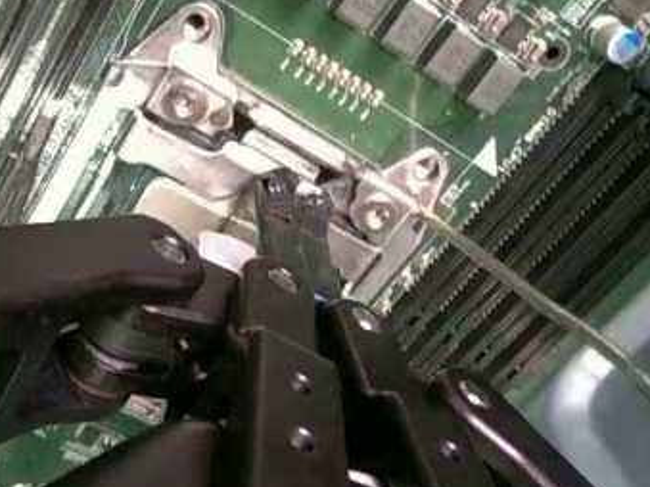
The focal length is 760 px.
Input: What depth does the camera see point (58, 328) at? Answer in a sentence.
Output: The camera sees point (58, 328) at a depth of 3.9 inches.
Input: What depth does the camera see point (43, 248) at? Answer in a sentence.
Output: The camera sees point (43, 248) at a depth of 3.8 inches.
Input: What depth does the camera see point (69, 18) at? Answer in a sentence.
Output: The camera sees point (69, 18) at a depth of 5.4 inches.
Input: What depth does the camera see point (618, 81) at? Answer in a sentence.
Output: The camera sees point (618, 81) at a depth of 6.1 inches.
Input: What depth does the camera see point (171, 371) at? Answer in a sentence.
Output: The camera sees point (171, 371) at a depth of 4.4 inches.
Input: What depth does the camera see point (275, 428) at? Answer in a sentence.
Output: The camera sees point (275, 428) at a depth of 3.3 inches.
